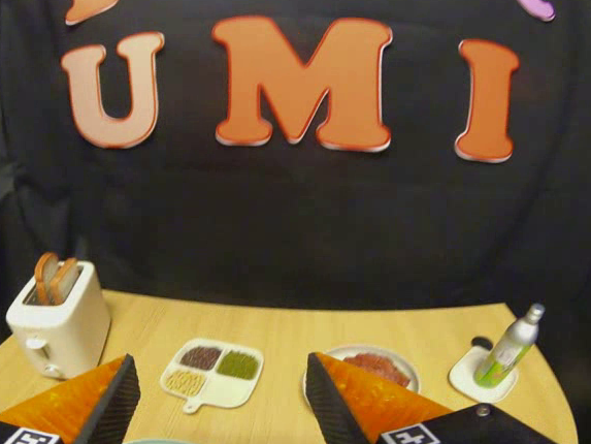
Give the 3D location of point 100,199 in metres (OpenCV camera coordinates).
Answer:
(-0.515, -0.069, 0.792)

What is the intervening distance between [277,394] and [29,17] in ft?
3.970

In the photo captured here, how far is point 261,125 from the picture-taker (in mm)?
684

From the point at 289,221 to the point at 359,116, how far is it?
31.1 centimetres

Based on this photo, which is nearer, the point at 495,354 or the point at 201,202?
the point at 495,354

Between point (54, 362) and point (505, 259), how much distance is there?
3.438 feet

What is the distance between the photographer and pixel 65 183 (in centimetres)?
78.5

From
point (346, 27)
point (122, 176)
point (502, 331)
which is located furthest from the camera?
point (122, 176)

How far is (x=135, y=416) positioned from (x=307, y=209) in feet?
1.932

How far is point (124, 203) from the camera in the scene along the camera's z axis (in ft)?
2.591

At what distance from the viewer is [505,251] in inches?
30.54

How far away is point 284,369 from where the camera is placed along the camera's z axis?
0.563 metres

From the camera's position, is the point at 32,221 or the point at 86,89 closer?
the point at 86,89

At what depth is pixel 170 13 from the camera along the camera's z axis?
1.885ft

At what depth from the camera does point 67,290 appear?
0.460 meters

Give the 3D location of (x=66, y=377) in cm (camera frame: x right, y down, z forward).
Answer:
(-38.2, 32.1, 43.1)

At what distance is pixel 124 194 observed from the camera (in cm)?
77.9

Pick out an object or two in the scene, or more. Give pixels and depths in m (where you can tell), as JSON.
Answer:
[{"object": "white toaster", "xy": [61, 326], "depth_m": 0.392}, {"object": "green spray bottle", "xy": [510, 347]}]
